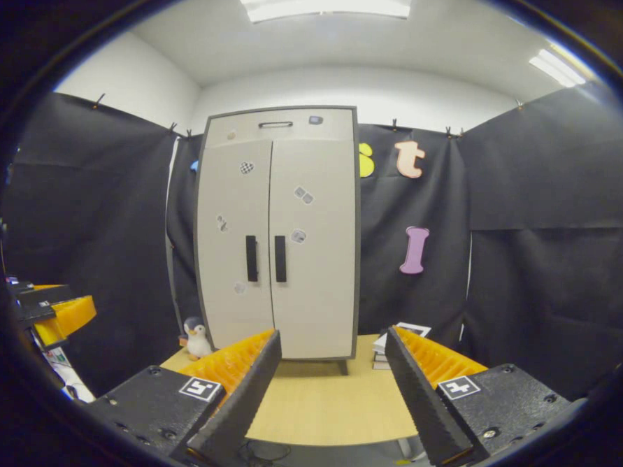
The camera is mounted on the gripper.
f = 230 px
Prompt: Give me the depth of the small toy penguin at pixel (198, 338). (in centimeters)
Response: Around 68.2 cm.

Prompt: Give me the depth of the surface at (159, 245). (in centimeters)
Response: Around 112.4 cm.

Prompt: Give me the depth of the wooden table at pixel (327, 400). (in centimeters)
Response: Around 51.4 cm.

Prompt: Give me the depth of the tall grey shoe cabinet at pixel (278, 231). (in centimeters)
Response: Around 60.5 cm.

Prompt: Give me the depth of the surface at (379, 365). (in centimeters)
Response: Around 69.7 cm.

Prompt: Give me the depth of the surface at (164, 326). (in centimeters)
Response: Around 106.1 cm.

